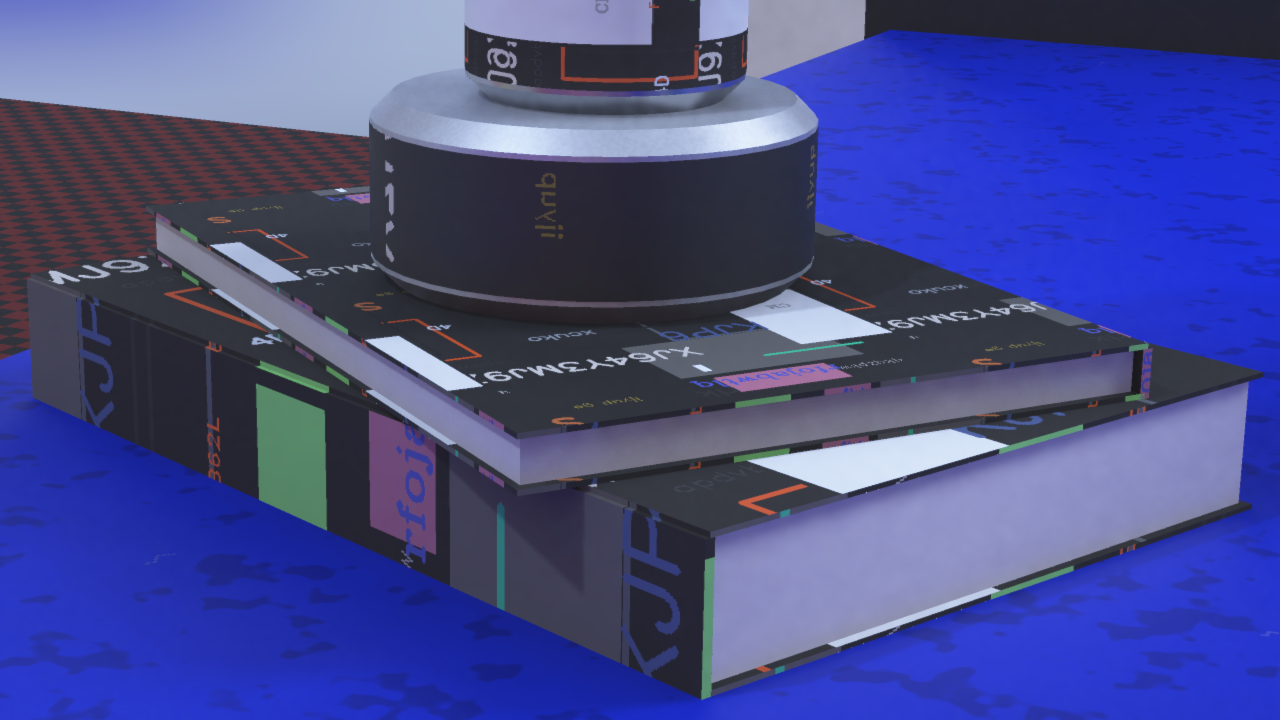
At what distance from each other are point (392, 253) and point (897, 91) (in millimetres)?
489

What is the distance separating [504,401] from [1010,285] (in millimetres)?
264

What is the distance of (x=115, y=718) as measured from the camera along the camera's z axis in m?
0.369

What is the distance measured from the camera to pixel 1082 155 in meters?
0.808

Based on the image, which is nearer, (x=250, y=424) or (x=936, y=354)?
(x=936, y=354)

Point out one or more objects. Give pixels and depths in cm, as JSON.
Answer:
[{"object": "can", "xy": [591, 203], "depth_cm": 43.8}]

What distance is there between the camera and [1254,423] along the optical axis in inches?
20.60

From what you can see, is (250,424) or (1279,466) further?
(1279,466)

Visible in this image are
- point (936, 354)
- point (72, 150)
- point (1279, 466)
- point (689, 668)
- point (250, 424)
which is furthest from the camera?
point (72, 150)

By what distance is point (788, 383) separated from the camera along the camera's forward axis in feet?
1.355

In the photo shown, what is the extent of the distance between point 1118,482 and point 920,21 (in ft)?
2.139

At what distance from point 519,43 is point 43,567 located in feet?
0.407

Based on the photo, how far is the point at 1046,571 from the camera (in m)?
0.432

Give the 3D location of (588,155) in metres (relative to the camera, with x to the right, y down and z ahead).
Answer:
(-0.009, -0.036, 0.436)

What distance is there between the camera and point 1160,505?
0.453 m

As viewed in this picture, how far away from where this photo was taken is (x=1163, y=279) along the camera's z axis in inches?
25.41

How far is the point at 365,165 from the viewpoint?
5.274 meters

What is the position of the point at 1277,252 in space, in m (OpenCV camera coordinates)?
(0.172, -0.029, 0.678)
